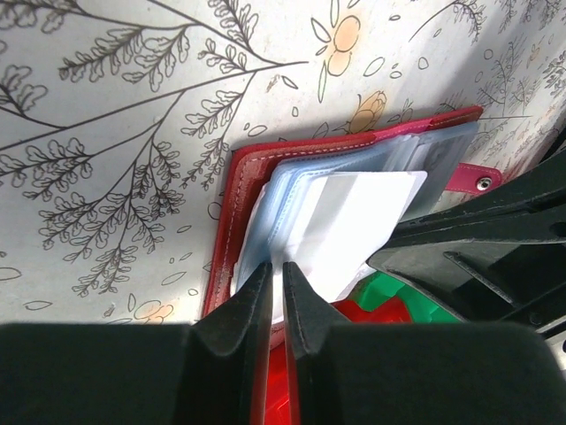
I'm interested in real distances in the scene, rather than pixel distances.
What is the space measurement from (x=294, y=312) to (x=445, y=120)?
0.438 ft

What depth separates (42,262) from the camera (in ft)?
0.30

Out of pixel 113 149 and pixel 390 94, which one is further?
pixel 390 94

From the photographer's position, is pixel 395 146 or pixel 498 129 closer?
pixel 395 146

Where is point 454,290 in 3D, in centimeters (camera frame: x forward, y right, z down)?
(19.1, 8.7, 4.0)

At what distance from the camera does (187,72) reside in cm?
8.5

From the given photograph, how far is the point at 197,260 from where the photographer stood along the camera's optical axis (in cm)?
13.0

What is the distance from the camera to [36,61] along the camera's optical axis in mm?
65

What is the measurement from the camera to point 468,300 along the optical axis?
190 mm

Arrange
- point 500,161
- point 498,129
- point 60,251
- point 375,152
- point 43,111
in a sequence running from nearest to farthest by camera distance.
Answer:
point 43,111, point 60,251, point 375,152, point 498,129, point 500,161

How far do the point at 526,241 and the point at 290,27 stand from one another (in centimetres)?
13.0

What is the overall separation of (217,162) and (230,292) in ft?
0.20

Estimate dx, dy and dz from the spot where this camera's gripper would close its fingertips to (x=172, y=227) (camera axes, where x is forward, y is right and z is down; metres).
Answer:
(-0.037, -0.030, -0.016)

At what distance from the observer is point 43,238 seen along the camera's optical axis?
8.7 centimetres

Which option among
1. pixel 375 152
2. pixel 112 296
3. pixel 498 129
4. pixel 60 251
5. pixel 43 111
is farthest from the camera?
pixel 498 129

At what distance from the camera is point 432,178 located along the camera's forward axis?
0.652 ft

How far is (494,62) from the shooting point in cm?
18.8

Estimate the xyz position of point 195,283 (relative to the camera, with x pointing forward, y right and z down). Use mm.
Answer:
(137, -31, 26)

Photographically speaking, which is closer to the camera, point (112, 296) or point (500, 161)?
point (112, 296)

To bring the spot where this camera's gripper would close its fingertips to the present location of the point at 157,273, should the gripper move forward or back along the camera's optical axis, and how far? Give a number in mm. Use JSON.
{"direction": "back", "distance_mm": 29}

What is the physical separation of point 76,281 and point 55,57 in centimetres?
5.8

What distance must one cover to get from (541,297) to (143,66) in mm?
186

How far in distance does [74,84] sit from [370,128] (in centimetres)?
10.8

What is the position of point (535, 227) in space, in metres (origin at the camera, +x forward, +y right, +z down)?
(0.158, 0.106, 0.006)

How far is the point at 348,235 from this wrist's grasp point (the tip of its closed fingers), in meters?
0.03

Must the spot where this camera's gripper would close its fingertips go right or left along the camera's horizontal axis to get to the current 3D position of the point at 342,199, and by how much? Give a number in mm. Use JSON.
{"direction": "right", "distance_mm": 24}

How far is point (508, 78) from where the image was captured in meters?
0.21
